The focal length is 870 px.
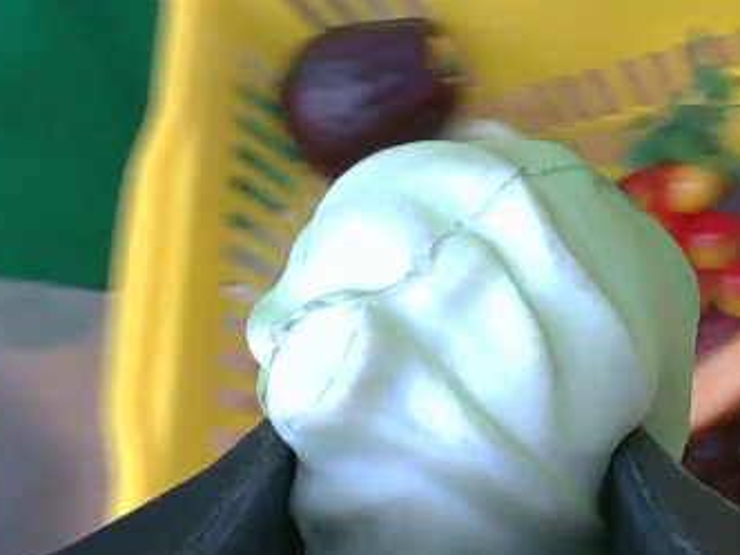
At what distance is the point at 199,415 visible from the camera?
335 mm

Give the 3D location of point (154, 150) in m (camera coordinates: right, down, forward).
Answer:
(-0.086, -0.051, 0.371)

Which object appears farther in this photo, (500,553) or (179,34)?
(179,34)

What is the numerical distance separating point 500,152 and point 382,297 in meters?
0.031

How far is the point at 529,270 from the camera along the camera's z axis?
0.375 feet

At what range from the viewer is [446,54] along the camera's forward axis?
1.279 feet

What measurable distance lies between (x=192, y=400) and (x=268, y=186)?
11.8 cm

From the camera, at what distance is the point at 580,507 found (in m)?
0.113

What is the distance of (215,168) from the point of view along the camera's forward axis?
1.258 ft

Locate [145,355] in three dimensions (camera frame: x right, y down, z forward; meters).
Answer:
(-0.080, 0.029, 0.329)

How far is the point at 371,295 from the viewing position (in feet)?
0.374

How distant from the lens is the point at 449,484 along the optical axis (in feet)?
0.359

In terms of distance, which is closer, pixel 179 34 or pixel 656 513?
pixel 656 513

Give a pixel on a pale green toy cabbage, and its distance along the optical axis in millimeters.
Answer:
(460,417), 108 millimeters

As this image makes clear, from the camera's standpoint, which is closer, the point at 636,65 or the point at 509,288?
the point at 509,288

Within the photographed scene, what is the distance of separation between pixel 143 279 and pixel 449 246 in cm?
25.0

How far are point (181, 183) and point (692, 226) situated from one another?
21.3 cm

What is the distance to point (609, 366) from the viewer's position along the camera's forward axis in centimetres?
11.3
